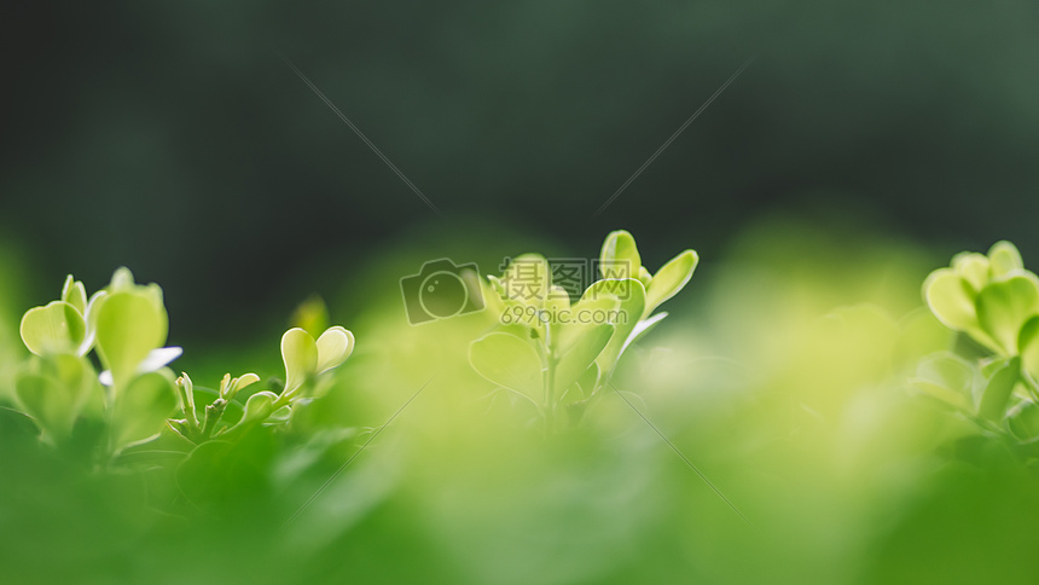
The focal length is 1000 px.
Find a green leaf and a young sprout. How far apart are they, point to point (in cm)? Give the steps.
Green leaf: pixel (128, 332), depth ≈ 16.3 cm
Young sprout: pixel (573, 332), depth ≈ 18.1 cm
Gap across the image ≈ 7.4 cm
Depth gap = 18.1 − 16.3 = 1.8 cm
Total distance = √(gap across the image² + depth gap²) = √(7.4² + 1.8²) = 7.6 cm
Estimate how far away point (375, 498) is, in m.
0.148
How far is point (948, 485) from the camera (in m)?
0.146
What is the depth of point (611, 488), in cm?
15.3
